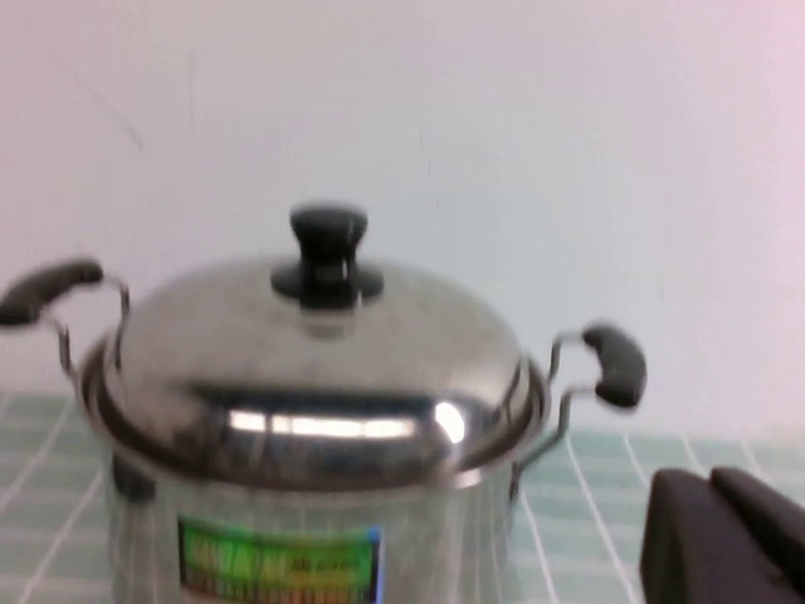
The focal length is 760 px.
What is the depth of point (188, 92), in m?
0.521
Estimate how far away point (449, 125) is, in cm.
53.5
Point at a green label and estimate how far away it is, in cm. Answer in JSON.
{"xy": [228, 565], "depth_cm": 30.4}
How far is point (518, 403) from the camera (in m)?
0.359
